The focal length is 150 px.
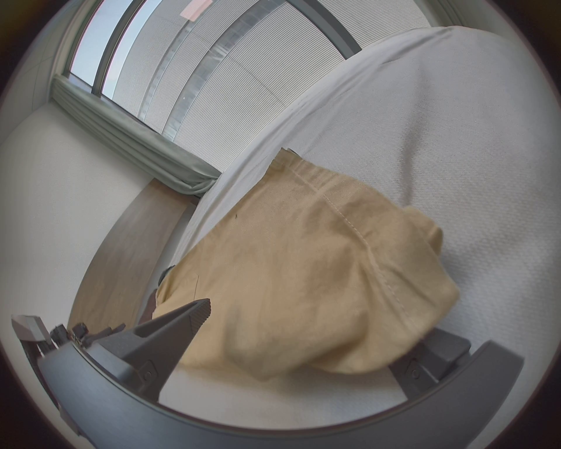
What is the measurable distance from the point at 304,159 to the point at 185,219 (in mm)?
1244

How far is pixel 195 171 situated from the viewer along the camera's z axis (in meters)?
1.074

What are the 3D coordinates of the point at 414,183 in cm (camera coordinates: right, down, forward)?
(8.3, -2.5, 7.2)

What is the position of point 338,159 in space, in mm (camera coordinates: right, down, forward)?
(60, -66, 141)

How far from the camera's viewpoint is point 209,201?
2.519 feet

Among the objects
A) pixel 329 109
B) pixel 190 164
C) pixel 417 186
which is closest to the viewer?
pixel 417 186

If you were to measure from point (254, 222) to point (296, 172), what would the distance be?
0.082 m

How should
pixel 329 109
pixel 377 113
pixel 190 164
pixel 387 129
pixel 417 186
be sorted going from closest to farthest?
pixel 417 186
pixel 387 129
pixel 377 113
pixel 329 109
pixel 190 164

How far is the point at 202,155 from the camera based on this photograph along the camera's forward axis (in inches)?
43.42

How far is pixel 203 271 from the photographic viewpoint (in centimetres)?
23.6

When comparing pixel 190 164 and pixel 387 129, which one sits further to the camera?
pixel 190 164

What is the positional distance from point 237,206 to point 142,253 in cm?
98.4

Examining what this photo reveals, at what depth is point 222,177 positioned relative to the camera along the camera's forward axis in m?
0.936

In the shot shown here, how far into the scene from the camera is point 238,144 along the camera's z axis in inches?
42.11

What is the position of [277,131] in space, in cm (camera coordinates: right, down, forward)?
(-0.9, -31.2, 46.0)

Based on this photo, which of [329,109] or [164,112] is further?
[164,112]

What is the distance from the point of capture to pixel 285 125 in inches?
16.85

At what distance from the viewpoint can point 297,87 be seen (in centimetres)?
78.3

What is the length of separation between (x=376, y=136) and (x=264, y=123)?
1.089 metres

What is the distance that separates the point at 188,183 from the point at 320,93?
1154 millimetres

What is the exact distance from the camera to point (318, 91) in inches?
16.58

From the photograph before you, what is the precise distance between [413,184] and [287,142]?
0.908 ft

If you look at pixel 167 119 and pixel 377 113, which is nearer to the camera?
pixel 377 113
